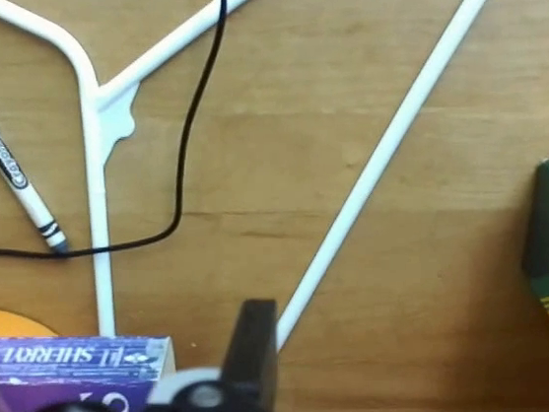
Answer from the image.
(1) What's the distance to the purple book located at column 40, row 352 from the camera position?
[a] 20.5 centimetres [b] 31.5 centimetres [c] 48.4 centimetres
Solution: [b] 31.5 centimetres
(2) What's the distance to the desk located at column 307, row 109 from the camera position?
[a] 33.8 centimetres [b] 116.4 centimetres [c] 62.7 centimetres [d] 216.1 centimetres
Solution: [a] 33.8 centimetres
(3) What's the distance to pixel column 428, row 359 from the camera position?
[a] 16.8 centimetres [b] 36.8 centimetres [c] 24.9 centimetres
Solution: [b] 36.8 centimetres
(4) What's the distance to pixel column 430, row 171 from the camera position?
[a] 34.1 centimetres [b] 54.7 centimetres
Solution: [a] 34.1 centimetres
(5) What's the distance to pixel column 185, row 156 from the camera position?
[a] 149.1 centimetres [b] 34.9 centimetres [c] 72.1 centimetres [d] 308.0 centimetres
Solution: [b] 34.9 centimetres
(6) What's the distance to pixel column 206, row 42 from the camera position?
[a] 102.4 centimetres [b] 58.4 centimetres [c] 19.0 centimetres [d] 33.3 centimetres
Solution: [d] 33.3 centimetres
